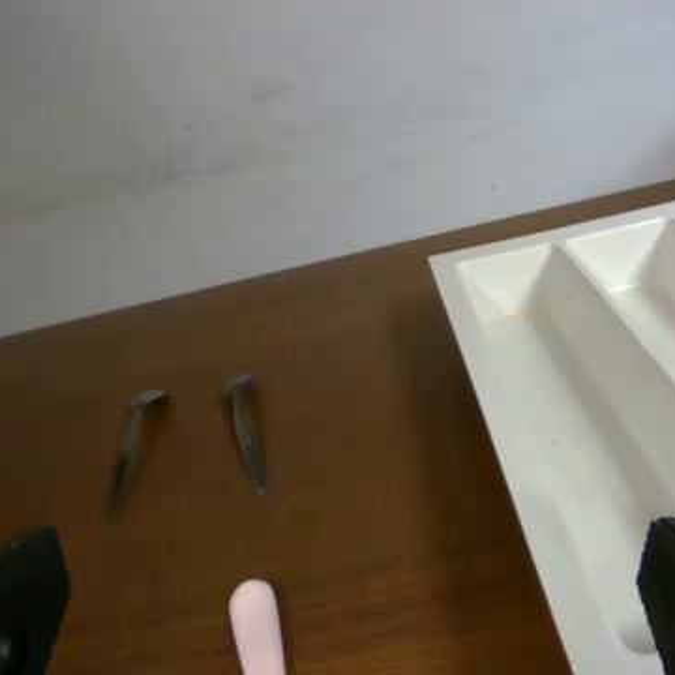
[request] what sideways move puts the gripper in line with the slim metal utensil at pixel <237, 387>? In mm, please.
[reply] 91 mm to the left, roughly.
[request] how far do I still have to push forward to be even with the slim metal utensil at pixel <237, 387>
In mm, please.
[reply] 323 mm forward.
